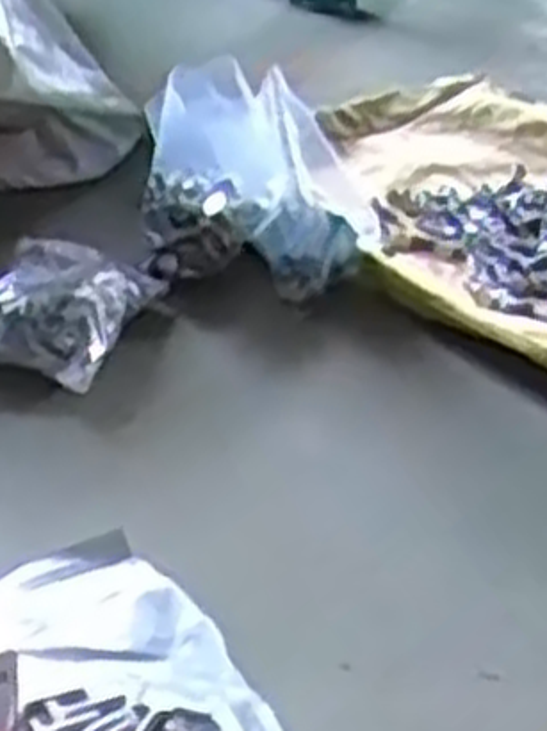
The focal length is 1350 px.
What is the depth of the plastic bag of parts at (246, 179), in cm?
132.0
